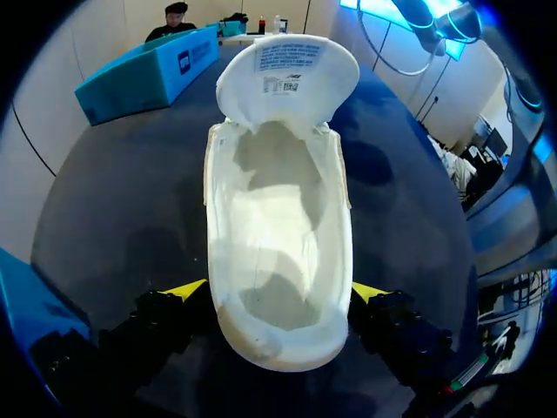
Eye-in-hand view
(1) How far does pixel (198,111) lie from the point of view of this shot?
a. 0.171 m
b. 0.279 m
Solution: b.
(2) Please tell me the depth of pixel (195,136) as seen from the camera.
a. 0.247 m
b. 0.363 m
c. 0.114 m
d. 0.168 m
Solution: a.
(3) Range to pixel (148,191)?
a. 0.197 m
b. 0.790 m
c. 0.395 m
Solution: a.
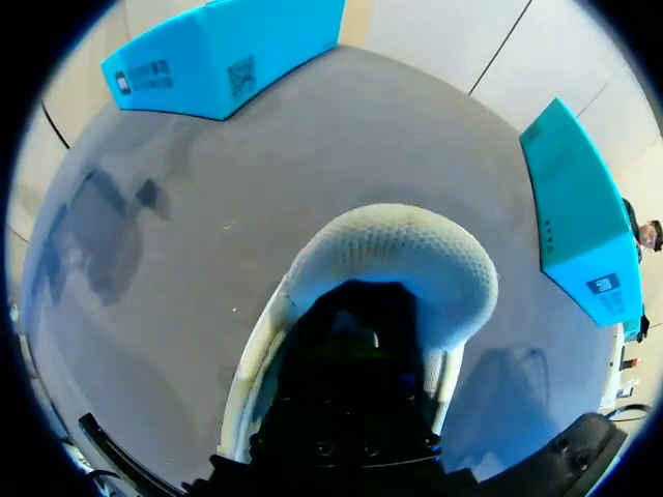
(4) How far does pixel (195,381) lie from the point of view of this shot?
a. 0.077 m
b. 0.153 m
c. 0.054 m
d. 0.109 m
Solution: d.
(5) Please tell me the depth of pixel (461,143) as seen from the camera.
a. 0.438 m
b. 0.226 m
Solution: b.
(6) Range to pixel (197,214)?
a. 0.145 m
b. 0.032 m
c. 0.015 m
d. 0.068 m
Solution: a.
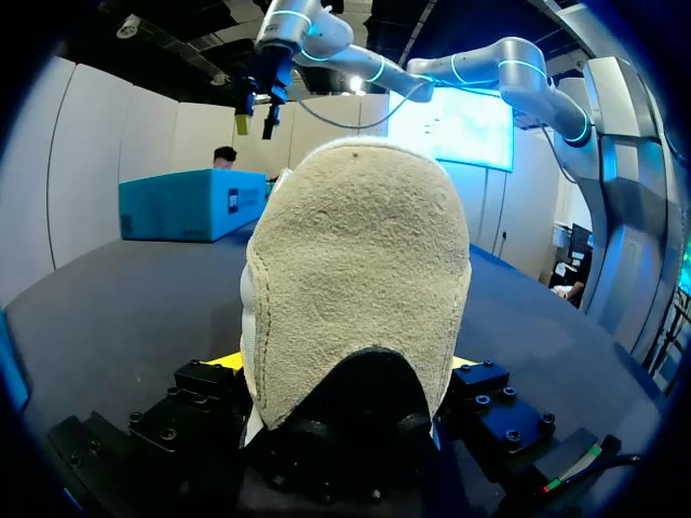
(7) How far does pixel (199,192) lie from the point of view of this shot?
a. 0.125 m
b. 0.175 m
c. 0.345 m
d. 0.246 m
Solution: c.
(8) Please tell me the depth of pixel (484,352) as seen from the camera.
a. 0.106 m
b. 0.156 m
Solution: b.
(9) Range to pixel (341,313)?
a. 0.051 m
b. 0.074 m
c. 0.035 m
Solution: a.
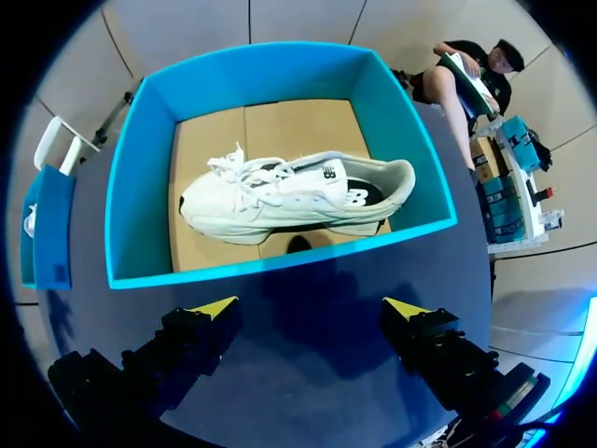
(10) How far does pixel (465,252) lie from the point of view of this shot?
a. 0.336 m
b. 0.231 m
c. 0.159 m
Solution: a.
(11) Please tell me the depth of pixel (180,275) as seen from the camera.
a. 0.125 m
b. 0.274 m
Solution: a.
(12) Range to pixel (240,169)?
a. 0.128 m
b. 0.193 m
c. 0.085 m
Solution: b.
